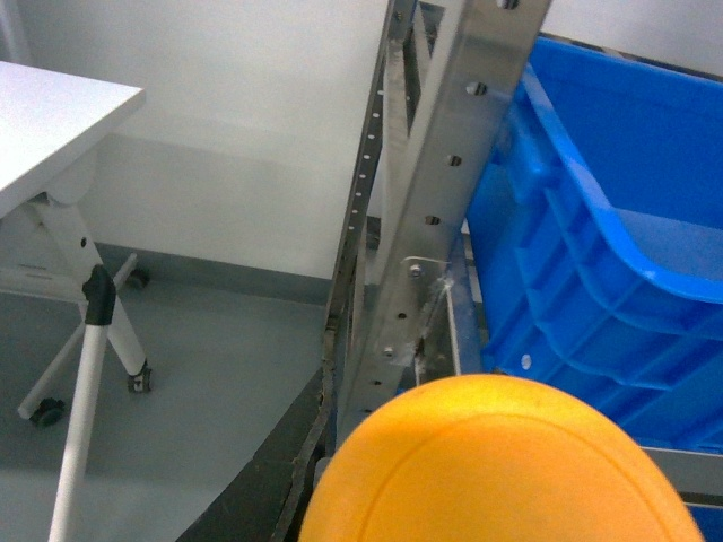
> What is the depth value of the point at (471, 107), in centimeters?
Around 28.8 cm.
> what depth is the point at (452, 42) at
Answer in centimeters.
Depth: 26.6 cm.
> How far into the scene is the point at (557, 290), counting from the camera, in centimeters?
Maybe 25.4 cm.
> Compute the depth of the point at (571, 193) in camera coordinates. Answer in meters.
Estimated at 0.255 m.
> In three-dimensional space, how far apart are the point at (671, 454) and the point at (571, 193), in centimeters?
Close to 20.3 cm.
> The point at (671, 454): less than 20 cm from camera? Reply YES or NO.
NO
